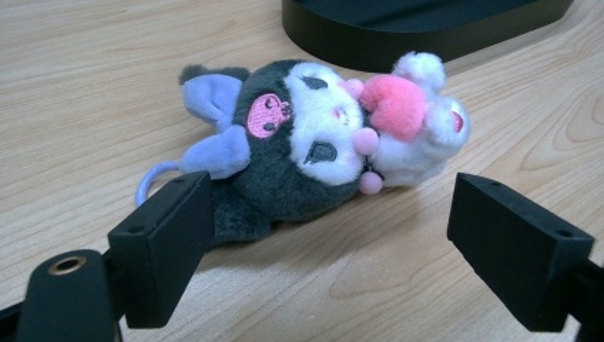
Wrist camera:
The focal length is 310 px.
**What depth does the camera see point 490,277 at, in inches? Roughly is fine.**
3 inches

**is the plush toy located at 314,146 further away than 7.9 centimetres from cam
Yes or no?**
Yes

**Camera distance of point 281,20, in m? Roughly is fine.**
0.26 metres

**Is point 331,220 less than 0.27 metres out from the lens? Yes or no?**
Yes

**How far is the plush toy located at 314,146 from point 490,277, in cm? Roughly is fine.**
7 centimetres

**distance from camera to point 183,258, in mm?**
74 millimetres

